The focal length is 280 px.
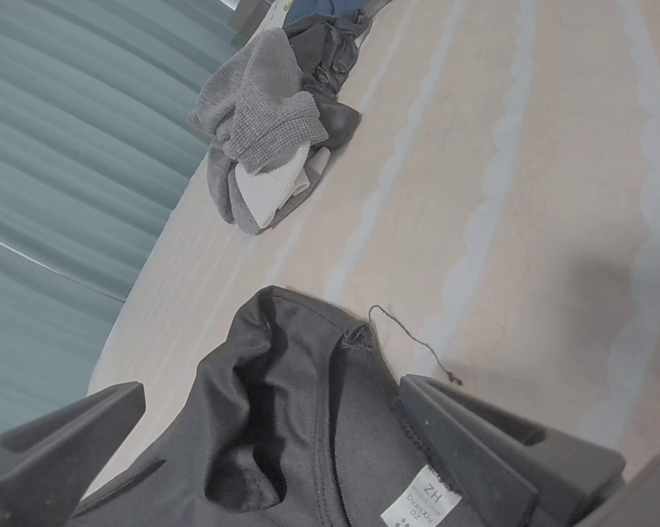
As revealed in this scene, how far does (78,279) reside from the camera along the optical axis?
1124 millimetres

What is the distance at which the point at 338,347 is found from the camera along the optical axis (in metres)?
0.150

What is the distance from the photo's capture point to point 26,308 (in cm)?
98.7

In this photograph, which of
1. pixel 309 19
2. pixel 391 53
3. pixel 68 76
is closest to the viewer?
pixel 391 53

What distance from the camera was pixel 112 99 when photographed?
94.8 cm

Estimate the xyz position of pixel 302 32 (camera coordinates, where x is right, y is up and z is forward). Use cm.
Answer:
(-2.0, 29.1, 29.1)

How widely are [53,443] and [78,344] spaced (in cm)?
189.2

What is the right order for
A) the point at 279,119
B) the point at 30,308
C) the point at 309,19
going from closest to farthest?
the point at 279,119, the point at 309,19, the point at 30,308

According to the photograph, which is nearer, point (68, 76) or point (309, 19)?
point (309, 19)

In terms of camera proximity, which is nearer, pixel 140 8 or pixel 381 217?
pixel 381 217

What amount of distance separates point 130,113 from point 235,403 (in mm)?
1489

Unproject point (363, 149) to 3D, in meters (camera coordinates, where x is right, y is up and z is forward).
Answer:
(0.031, 0.095, 0.230)

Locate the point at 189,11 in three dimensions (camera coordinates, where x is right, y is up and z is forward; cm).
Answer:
(-65.8, 131.4, 99.9)

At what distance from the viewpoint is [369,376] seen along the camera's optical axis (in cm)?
13.8

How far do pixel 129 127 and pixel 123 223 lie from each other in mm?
497

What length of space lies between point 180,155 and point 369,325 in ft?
4.777

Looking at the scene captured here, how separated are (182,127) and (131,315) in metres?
0.987

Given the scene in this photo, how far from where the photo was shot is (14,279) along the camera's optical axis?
2.983ft

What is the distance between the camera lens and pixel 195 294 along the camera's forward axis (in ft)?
1.213

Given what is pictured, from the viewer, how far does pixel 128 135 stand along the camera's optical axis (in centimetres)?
105.4

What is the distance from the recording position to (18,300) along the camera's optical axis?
945 millimetres

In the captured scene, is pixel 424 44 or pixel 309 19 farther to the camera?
pixel 309 19

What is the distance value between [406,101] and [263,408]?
25.1cm
